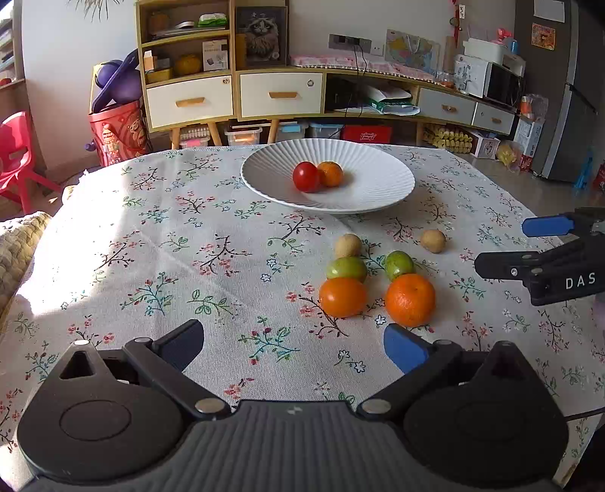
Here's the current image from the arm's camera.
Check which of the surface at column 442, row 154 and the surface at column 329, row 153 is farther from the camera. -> the surface at column 442, row 154
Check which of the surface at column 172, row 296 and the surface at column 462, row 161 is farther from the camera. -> the surface at column 462, row 161
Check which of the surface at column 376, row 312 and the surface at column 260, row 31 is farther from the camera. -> the surface at column 260, row 31
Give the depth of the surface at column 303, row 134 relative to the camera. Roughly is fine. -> 126 centimeters
